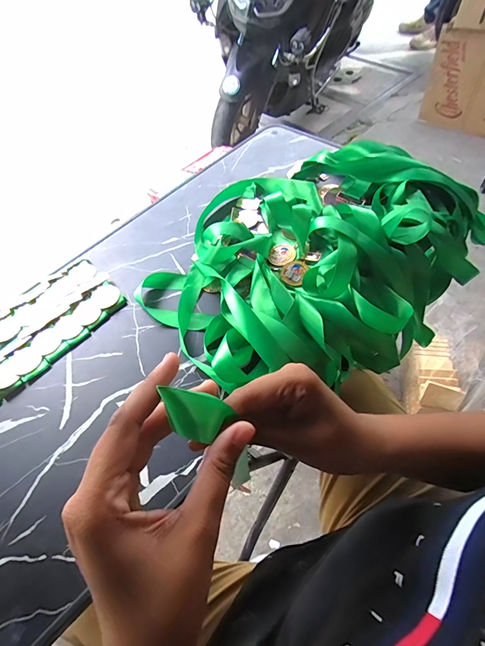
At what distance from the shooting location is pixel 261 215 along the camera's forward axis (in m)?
0.528

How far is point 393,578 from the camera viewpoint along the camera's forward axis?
0.751 ft

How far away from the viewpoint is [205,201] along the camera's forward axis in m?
0.570

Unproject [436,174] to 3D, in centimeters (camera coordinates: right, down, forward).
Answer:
(26.0, -20.0, 46.0)

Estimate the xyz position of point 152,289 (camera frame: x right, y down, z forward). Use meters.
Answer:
(-0.127, -0.048, 0.486)

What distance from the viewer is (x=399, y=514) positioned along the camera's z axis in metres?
0.278

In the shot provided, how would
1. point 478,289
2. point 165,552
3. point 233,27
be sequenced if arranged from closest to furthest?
point 165,552 < point 478,289 < point 233,27

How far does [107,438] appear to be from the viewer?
0.168 meters

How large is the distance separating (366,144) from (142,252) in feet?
1.247

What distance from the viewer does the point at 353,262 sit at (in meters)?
0.401

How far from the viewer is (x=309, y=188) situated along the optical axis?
0.482 meters

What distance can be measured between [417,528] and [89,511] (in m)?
0.223

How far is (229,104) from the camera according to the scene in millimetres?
1604

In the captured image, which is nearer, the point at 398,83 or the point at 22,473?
the point at 22,473

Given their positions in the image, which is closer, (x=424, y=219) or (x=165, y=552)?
(x=165, y=552)

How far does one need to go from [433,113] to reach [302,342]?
1.854 m

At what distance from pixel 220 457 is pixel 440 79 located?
6.666ft

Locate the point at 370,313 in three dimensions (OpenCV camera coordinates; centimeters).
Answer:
(14.3, -1.0, 38.3)

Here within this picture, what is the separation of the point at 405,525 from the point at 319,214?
1.153ft

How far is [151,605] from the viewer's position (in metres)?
0.151

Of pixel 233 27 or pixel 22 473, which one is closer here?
pixel 22 473

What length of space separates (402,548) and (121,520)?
0.202 metres

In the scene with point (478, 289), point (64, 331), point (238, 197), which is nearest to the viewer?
point (64, 331)
